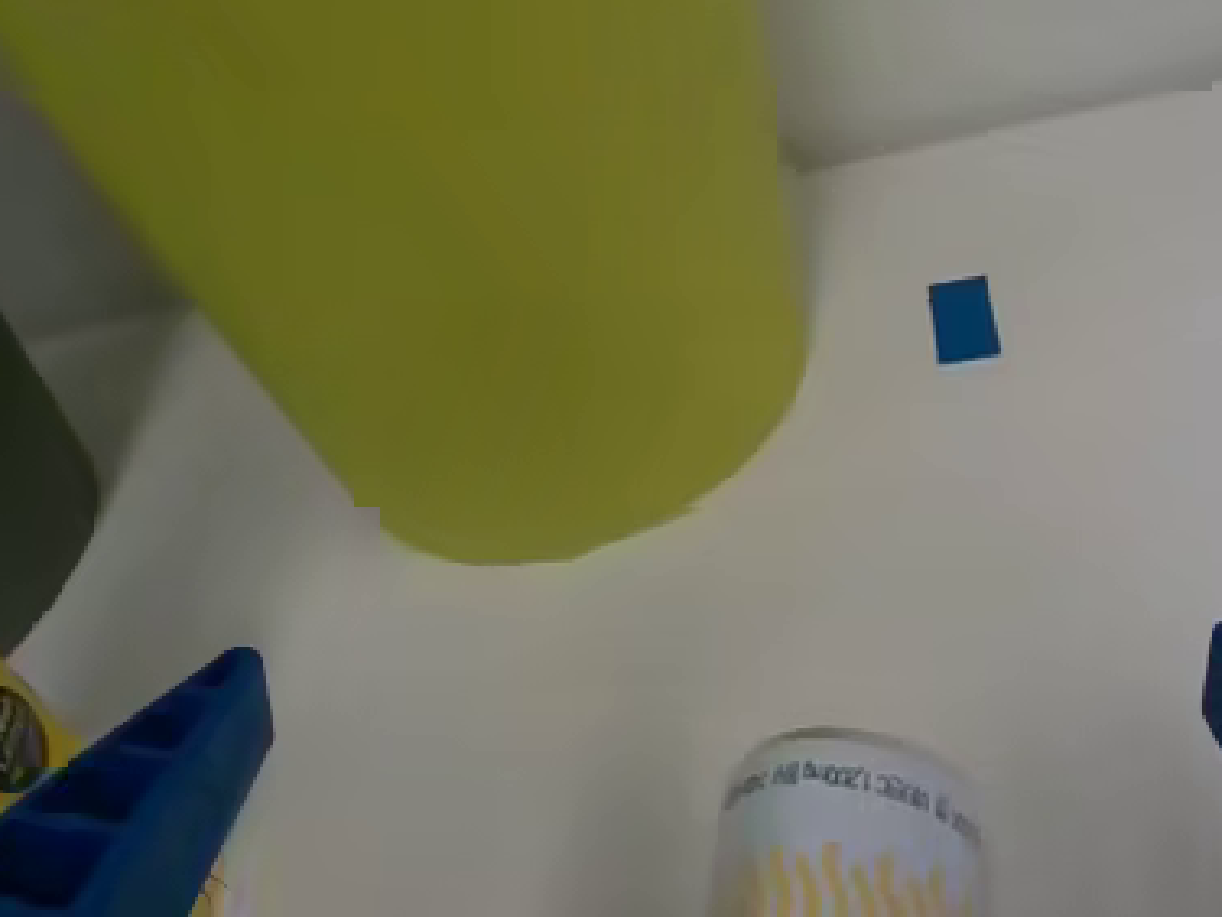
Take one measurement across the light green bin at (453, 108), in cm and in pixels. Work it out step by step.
Actual span ≈ 16.5 cm
Opposite edges: (47, 116), (754, 5)
Span in the image = √((754 - 47)² + (116 - 5)²) = 716 px
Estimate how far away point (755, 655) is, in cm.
32.0
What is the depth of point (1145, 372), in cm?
36.2
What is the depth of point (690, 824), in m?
0.289
